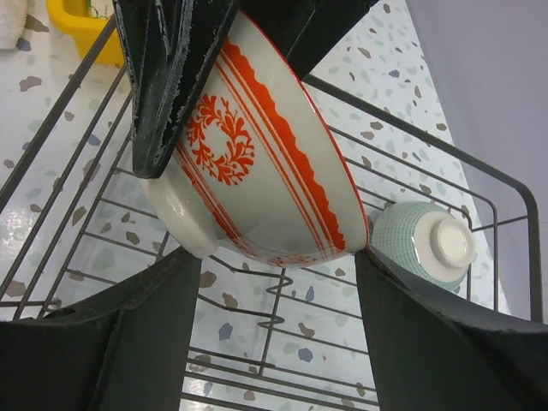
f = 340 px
* **the dish rack near <507, 181> camera range (millimeters):** 330
* **farther target (the surface at <287, 131>, the surface at <256, 326>):** surface at <256, 326>
* **the surface at <502, 281> depth (from camera) (millimeters):** 444
* **the surface at <239, 55> camera depth (millimeters):** 92
* **the surface at <448, 108> z distance from camera (millimeters):** 505
* **depth of the surface at <42, 283> (millimeters):** 260
* **the surface at <42, 283> to the dish rack near <507, 181> dist (millimeters):** 425
